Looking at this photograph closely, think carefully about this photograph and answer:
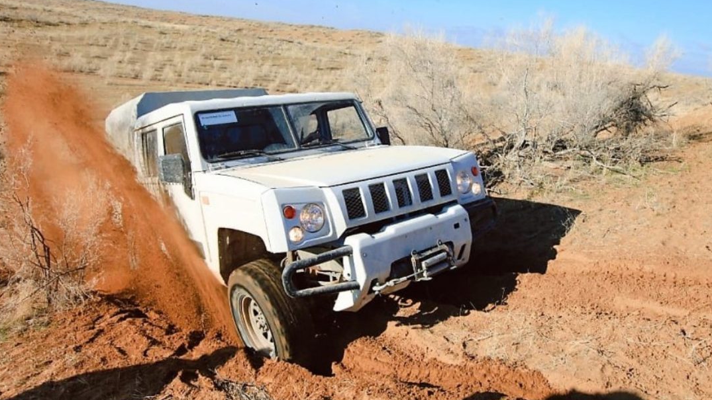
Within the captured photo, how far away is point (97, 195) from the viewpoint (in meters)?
6.21

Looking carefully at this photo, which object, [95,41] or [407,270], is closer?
[407,270]

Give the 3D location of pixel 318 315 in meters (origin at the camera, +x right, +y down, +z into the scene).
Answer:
(-0.33, 1.02, 4.78)

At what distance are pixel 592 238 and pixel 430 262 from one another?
8.85 ft

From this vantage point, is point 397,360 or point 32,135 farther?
point 32,135

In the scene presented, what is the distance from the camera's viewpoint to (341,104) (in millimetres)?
5802

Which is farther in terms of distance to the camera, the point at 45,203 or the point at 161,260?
the point at 45,203

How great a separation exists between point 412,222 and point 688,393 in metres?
2.09

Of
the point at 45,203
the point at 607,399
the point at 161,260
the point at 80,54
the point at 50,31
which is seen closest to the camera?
the point at 607,399

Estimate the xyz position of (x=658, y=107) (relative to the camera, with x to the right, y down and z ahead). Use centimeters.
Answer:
(592, -182, 1064)

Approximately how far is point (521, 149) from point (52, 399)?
757 cm

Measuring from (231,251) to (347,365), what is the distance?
1400 millimetres

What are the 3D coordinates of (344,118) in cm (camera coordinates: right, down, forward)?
(-12, -88, 585)

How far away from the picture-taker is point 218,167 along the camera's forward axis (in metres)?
4.74

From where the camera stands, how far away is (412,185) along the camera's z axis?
4.37 meters

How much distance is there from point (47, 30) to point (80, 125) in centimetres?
2944

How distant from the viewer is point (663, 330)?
4121 mm

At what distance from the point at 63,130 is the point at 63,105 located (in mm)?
821

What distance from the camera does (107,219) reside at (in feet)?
20.9

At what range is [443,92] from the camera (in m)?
9.08

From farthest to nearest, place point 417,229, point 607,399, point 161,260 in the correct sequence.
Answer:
point 161,260
point 417,229
point 607,399

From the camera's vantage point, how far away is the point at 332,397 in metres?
3.61

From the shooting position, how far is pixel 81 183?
6.79 meters
